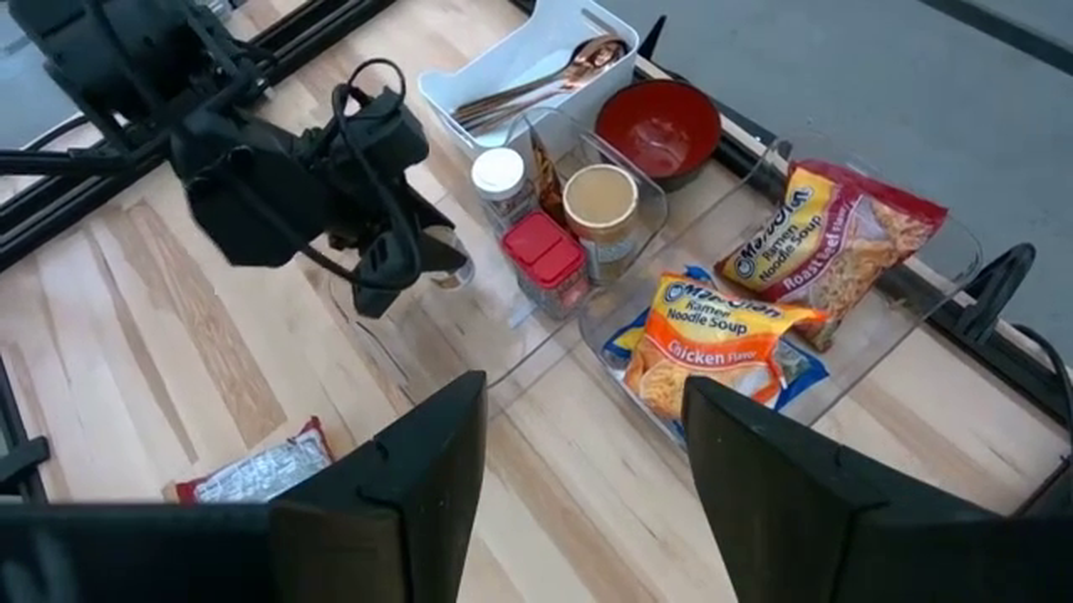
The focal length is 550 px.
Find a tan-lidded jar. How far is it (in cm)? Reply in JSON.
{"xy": [599, 200], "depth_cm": 42.8}
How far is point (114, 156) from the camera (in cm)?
64.7
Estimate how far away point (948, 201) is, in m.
1.397
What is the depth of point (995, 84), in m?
1.512
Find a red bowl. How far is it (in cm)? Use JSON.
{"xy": [659, 124], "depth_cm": 54.2}
